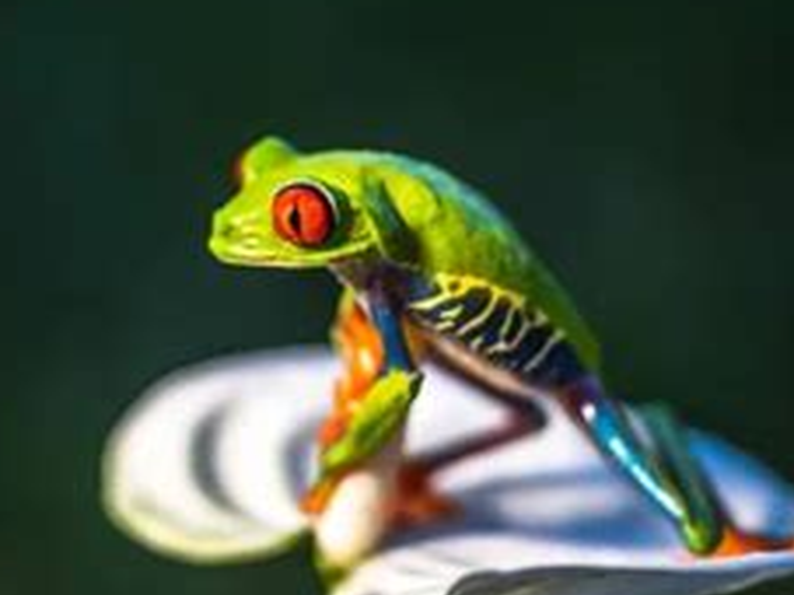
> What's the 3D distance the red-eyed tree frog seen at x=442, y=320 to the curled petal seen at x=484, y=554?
~2.1 centimeters
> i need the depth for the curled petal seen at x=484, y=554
Maybe 20.3 centimeters.
